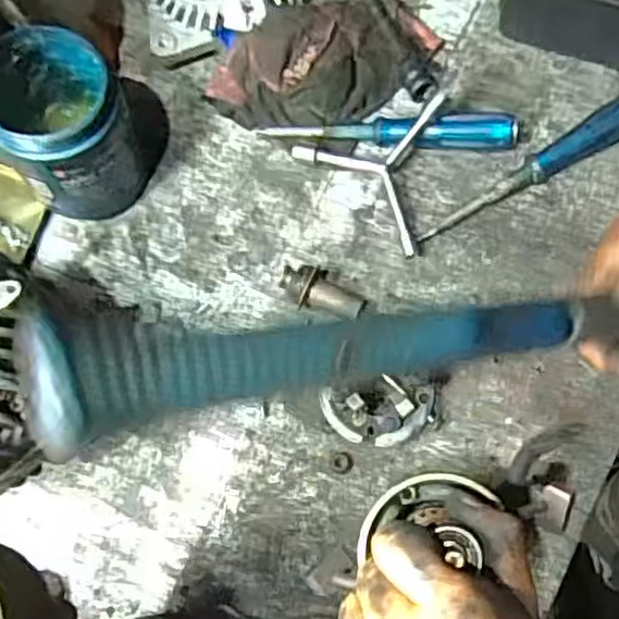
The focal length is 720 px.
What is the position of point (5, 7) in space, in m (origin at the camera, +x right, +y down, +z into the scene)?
(-0.201, -0.199, 0.544)

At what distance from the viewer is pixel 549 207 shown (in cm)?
54.1

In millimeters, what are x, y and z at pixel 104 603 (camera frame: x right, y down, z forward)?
(-144, 208, 499)

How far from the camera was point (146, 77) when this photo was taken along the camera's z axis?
63.4cm

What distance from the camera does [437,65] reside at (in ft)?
1.947

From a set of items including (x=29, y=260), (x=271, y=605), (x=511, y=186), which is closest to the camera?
(x=271, y=605)

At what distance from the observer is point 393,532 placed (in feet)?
0.950

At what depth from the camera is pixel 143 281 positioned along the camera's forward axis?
1.881 feet

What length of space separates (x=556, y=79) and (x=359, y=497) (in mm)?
357

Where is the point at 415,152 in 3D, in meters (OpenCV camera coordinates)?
(0.083, -0.118, 0.568)

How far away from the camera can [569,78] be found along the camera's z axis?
1.880 feet

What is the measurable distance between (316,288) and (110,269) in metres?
0.169

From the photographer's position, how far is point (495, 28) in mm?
597

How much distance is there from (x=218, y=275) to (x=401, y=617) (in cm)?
34.2

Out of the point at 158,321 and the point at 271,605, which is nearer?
the point at 271,605

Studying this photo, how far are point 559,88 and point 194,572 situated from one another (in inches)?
18.00

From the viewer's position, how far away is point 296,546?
48.9cm

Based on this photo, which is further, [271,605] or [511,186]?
[511,186]

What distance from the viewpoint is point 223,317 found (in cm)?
54.9

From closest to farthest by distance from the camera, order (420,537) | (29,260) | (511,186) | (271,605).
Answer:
(420,537) → (271,605) → (511,186) → (29,260)

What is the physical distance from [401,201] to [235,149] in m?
0.139

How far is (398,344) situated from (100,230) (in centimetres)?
42.0

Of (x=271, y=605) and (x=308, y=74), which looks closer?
(x=271, y=605)
